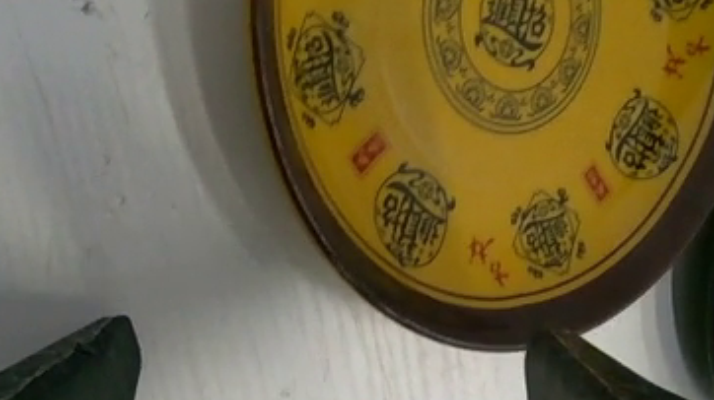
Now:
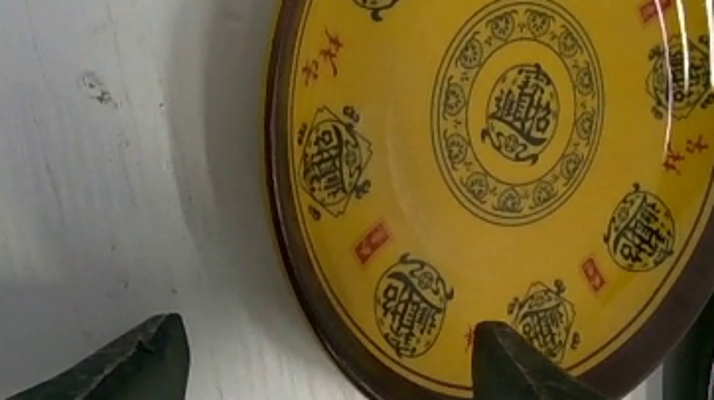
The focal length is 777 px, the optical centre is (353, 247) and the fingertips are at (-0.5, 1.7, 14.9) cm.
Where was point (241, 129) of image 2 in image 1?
[228, 35]
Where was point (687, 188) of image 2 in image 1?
[689, 92]
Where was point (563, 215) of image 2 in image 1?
[563, 122]
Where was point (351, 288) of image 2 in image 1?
[350, 199]
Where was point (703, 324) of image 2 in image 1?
[709, 228]
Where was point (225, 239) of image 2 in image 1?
[220, 151]
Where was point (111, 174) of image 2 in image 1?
[101, 86]
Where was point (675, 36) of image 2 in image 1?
out of view
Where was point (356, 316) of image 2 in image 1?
[357, 226]
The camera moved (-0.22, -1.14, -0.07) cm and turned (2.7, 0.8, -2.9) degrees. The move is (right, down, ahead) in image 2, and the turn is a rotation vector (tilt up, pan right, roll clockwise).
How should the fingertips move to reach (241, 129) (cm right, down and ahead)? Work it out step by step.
In image 1: (228, 35)
Lens distortion: small
Corrected for the turn = (228, 35) rotated by (-2.7, -0.8, 2.9) degrees = (228, 67)
Shift in y = 67 - 129 = -62 px
Pixels from centre = 67 - 247 = -180 px
Depth = (focal length × move down - pixels from centre × move ahead) / shift = (777 × (-1.14) - (-180) × (-0.07)) / (-62) = (-885.78 - 12.6) / (-62) = -898.38 / (-62) = 14.5 cm
Right of the camera = (x - centre x) × depth / focal length = (241 - 353) × 14.5 / 777 = -2.1 cm
Down from the camera = (y - centre y) × depth / focal length = (129 - 247) × 14.5 / 777 = -2.2 cm
Offset = (right, down, depth) - fingertips = (-2.1, -2.2, 14.5) - (-0.5, 1.7, 14.9) = (-1.6, -3.9, -0.4) cm
Would the fingertips close on that exact spot? no
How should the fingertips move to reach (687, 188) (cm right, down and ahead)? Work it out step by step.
In image 1: (689, 92)
Lens distortion: small
Corrected for the turn = (689, 92) rotated by (-2.7, -0.8, 2.9) degrees = (680, 147)
Shift in y = 147 - 188 = -41 px
Pixels from centre = 147 - 247 = -100 px
Depth = (focal length × move down - pixels from centre × move ahead) / shift = (777 × (-1.14) - (-100) × (-0.07)) / (-41) = (-885.78 - 7) / (-41) = -892.78 / (-41) = 21.8 cm
Right of the camera = (x - centre x) × depth / focal length = (687 - 353) × 21.8 / 777 = 9.4 cm
Down from the camera = (y - centre y) × depth / focal length = (188 - 247) × 21.8 / 777 = -1.7 cm
Offset = (right, down, depth) - fingertips = (9.4, -1.7, 21.8) - (-0.5, 1.7, 14.9) = (9.9, -3.4, 6.9) cm
Would the fingertips close on that exact spot? no
